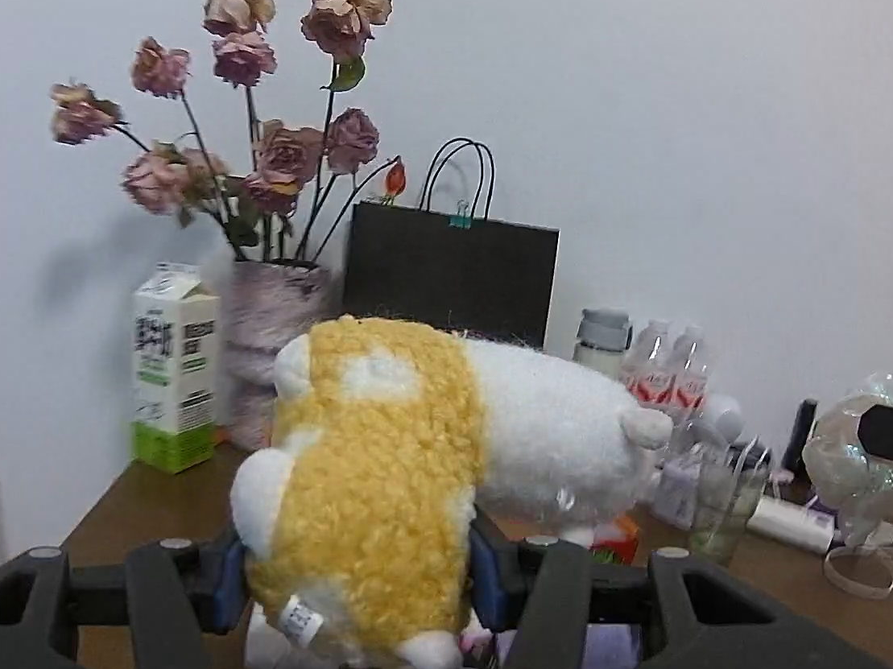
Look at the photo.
If a marble started at the white power strip and rolled straight toward the right edge of the photo, would it cross the photo's centre line?
A) yes B) no
B

Would shoving the white power strip rightward bring it closer to the middle of the picture?
A) no B) yes
A

If the centre marker had to be moved to sit on the milk carton located at (175, 377), should the marker go left or right?
A) right B) left
B

